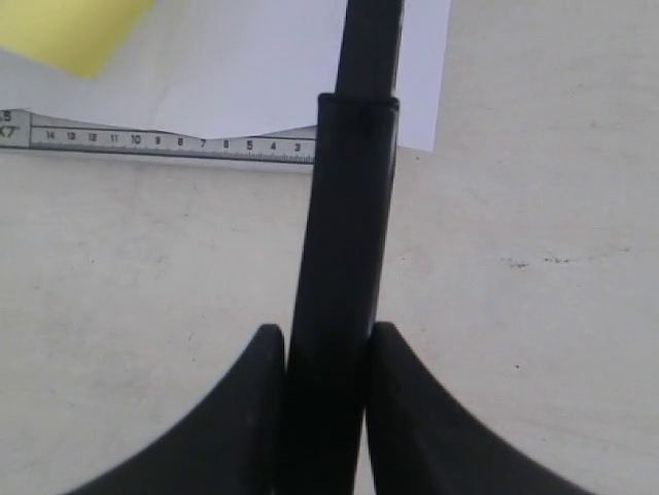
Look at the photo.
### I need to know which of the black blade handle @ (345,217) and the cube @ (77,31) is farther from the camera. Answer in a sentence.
Depth comparison of the black blade handle @ (345,217) and the cube @ (77,31): the farther is the cube.

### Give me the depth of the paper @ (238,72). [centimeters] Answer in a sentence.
From the lens, the paper @ (238,72) is about 21.1 cm away.

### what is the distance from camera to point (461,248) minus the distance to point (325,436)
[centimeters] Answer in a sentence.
The difference in camera distance, point (461,248) minus point (325,436), is 11.9 cm.

